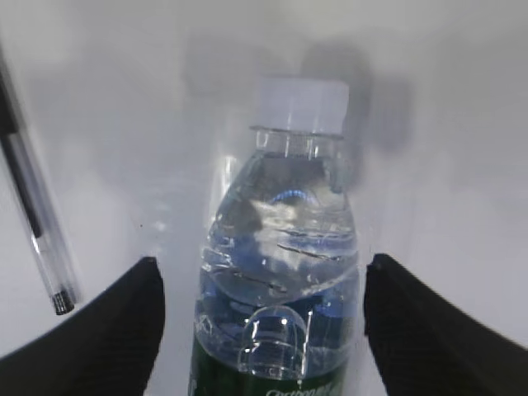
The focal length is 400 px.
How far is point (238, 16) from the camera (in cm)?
16.1
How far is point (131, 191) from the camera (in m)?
0.179
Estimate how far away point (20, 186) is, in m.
0.178
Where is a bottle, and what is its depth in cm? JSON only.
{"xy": [277, 301], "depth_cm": 12.7}
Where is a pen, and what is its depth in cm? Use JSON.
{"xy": [48, 245], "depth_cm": 18.6}
